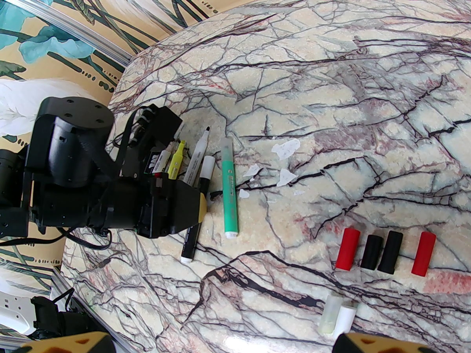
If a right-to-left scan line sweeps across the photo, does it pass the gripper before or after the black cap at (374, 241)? after
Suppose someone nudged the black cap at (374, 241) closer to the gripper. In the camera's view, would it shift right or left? left
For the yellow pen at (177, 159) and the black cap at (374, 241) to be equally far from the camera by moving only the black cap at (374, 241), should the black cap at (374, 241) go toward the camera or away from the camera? away from the camera
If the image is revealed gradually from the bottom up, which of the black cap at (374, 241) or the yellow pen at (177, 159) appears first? the black cap
